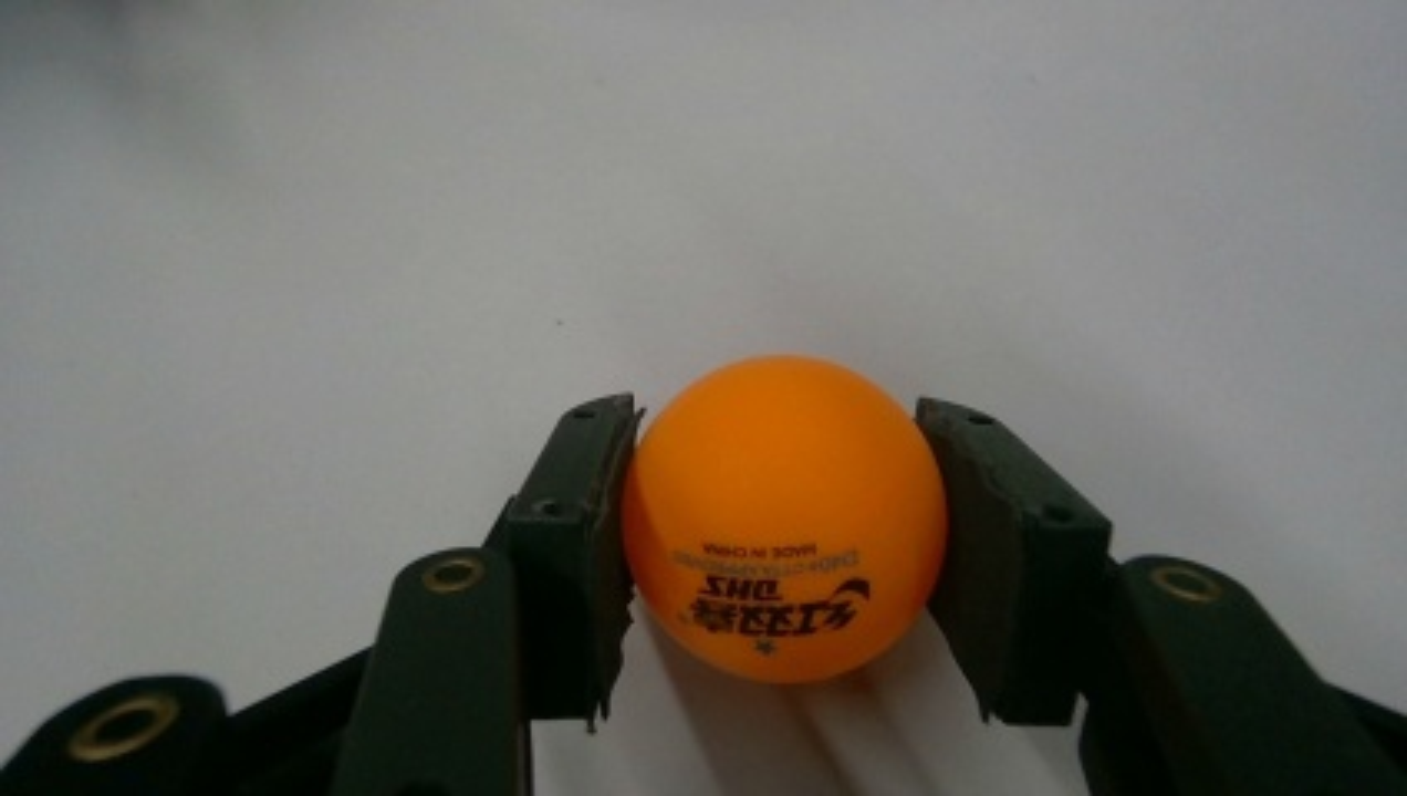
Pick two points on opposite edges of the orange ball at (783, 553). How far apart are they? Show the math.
Real size ≈ 3.2 cm
Edges: (783, 356), (783, 681)
Apparent size = 681 − 356 = 325 px
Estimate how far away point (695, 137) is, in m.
0.165
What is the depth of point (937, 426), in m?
0.087
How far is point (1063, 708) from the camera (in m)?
0.070
